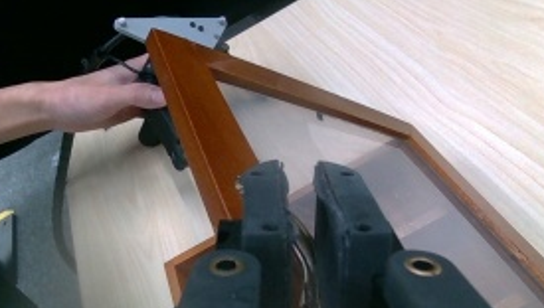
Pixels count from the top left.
<question>Please tell me the depth of the spot at pixel 196,283 as seen from the camera. (Unit: inches) Leave out the unit.</question>
<answer>2.6</answer>
<question>Compute the depth of the spot at pixel 38,101 in camera coordinates. (Unit: inches) Leave out the unit.</question>
<answer>15.1</answer>
<question>Relative to the camera, is the spot at pixel 179,206 farther off than the spot at pixel 313,24?</question>
<answer>No</answer>
<question>Does the spot at pixel 505,153 sit beyond the 30 inches mark from the camera?</question>
<answer>No</answer>
<question>How do the spot at pixel 103,164 and the spot at pixel 22,95 compare, which is closer to the camera?</question>
<answer>spot at pixel 22,95</answer>
<question>Tell me the distance between the spot at pixel 179,206 and the spot at pixel 196,283. (Unit: inches) Leave out the unit.</question>
<answer>13.8</answer>
